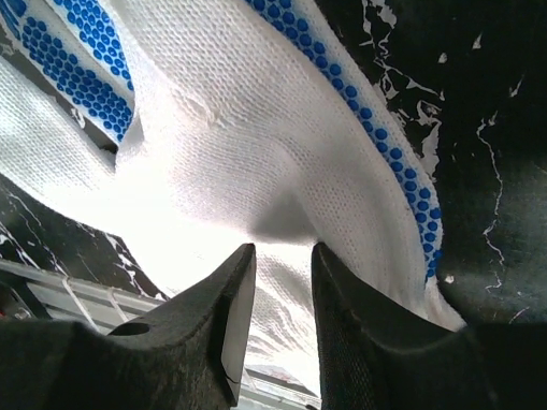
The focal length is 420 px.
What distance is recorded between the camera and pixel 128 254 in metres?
0.234

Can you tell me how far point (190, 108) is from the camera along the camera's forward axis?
12.3 cm

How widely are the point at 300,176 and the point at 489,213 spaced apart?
55 millimetres

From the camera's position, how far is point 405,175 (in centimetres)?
11.8

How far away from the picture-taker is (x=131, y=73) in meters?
0.130

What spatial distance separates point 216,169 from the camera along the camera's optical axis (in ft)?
0.435

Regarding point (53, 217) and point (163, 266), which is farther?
point (53, 217)

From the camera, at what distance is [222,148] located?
127 millimetres

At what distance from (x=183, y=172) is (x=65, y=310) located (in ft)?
0.875

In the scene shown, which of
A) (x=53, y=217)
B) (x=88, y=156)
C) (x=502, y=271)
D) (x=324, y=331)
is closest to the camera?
(x=324, y=331)

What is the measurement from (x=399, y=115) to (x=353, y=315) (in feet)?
0.193

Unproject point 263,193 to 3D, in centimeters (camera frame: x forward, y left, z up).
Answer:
(13.3, 0.3, 0.4)

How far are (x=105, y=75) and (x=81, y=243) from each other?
14.0 cm

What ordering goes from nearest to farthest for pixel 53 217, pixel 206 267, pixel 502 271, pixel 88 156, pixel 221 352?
pixel 221 352 < pixel 502 271 < pixel 88 156 < pixel 206 267 < pixel 53 217

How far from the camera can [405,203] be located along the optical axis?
0.121 metres

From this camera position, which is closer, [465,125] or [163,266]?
[465,125]

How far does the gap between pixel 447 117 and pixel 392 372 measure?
0.265ft

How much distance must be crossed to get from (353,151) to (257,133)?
28 millimetres

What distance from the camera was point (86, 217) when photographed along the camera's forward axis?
0.161 metres

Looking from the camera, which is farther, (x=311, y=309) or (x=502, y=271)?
(x=311, y=309)

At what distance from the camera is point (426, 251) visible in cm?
13.1

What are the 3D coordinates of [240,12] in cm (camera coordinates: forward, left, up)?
(10.4, 0.8, 4.8)

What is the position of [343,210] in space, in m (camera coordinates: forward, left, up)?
(0.125, -0.021, -0.002)
